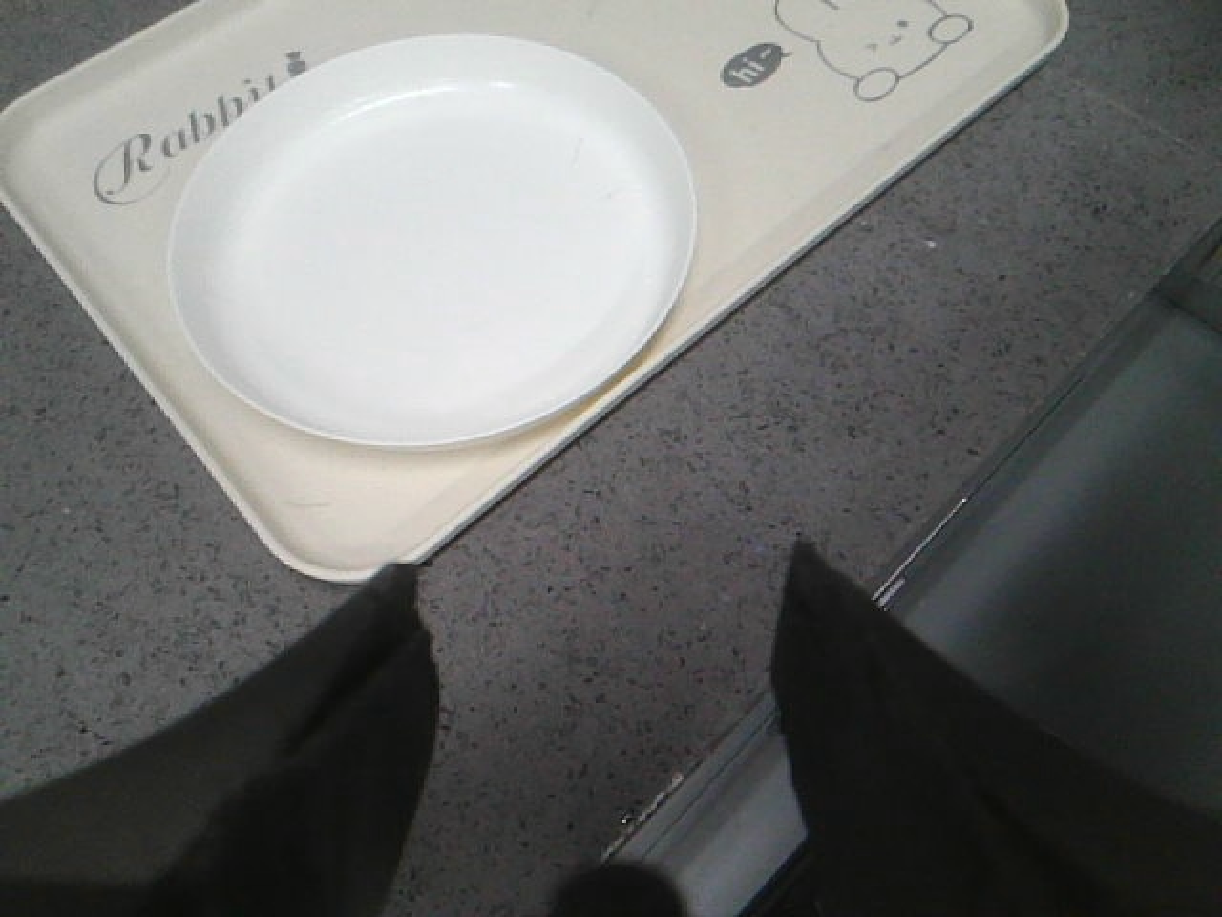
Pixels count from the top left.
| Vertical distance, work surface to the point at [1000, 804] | 0.197 meters |
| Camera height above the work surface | 0.273 meters |
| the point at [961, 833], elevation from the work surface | 0.192 meters |
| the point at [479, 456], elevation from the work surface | 0.000 meters |
